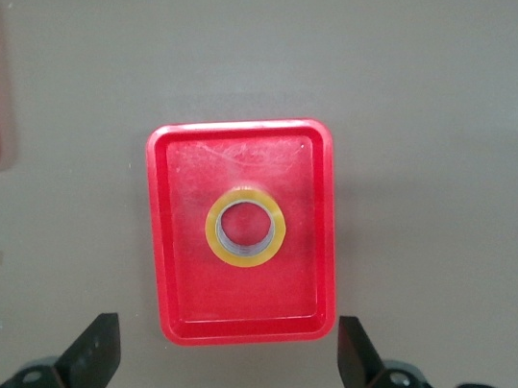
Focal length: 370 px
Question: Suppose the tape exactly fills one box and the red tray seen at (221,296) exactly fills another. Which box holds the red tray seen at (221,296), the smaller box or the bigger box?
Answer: the bigger box

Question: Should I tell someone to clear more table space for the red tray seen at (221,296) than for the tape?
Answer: yes

